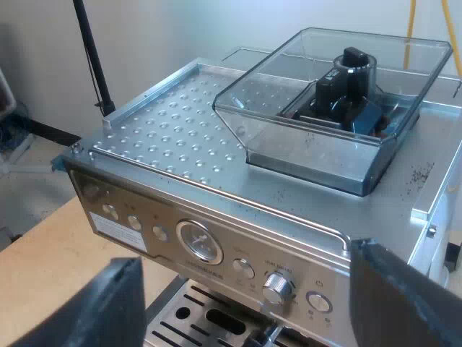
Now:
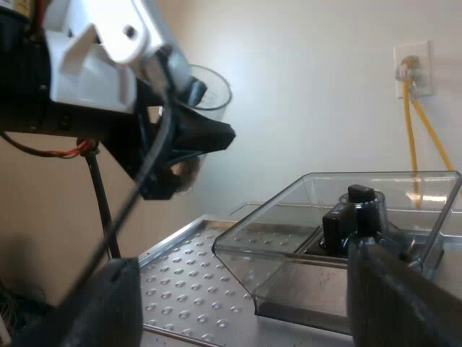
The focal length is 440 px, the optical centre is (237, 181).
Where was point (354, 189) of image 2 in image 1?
[349, 53]
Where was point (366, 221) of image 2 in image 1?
[355, 83]
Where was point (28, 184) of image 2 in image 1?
out of view
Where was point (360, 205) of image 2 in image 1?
[352, 70]
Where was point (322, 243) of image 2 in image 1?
[312, 104]
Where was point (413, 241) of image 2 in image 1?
[396, 107]
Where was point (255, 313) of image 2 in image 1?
[246, 161]
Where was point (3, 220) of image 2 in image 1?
out of view
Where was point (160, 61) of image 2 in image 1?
out of view
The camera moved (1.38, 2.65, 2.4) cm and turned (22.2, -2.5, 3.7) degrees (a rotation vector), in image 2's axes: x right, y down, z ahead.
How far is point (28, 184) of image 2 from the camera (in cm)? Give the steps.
Match in image 1: out of view, so can't triangulate
Estimated depth: about 215.9 cm
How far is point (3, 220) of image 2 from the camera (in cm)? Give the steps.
Match in image 1: out of view, so can't triangulate
Estimated depth: about 241.1 cm
